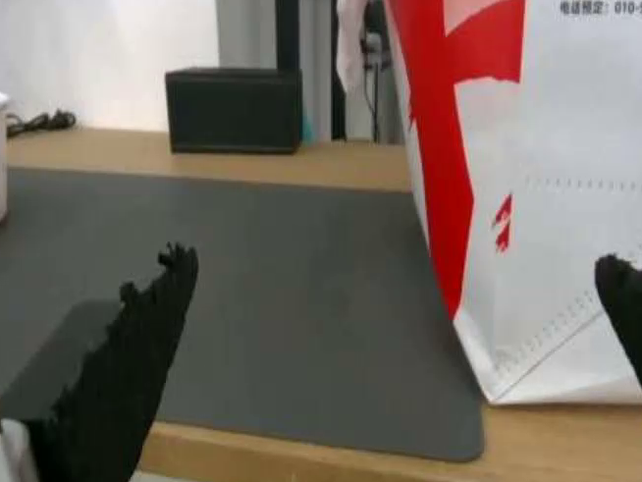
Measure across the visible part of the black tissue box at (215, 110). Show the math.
Real size ≈ 20.9 cm
Endpoints: (168, 110), (301, 110)
Size in pixels = 301 - 168 = 133 px
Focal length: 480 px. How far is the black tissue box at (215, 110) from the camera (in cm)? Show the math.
Depth = focal length · real size / size in pixels = 480 · 20.9 / 133 = 75.4 cm
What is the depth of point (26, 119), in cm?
98.5
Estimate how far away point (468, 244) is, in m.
0.245
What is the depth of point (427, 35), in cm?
24.2
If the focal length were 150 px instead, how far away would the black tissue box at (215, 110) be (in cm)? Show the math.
Depth = focal length · real size / size in pixels = 150 · 20.9 / 133 = 23.6 cm
